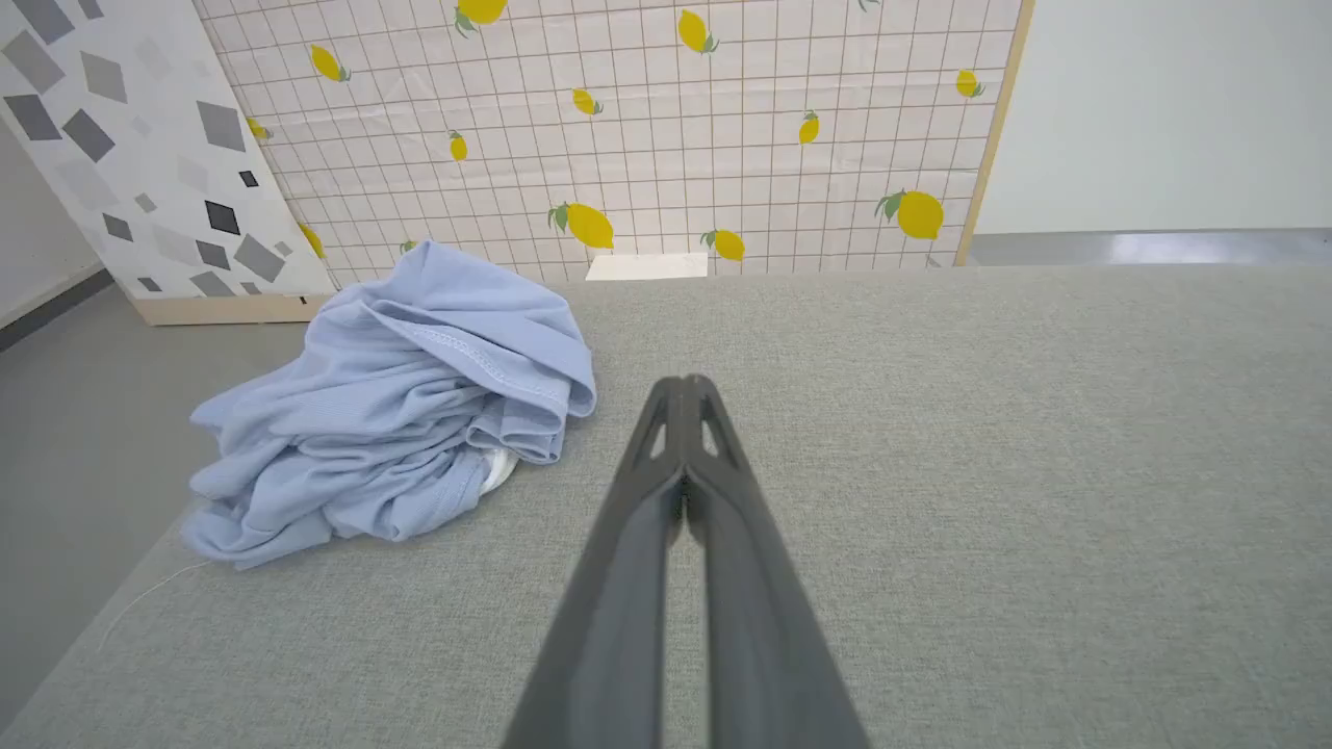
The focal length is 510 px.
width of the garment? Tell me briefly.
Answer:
12.3 cm, roughly.
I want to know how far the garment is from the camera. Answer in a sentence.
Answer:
I'd estimate 23.1 cm.
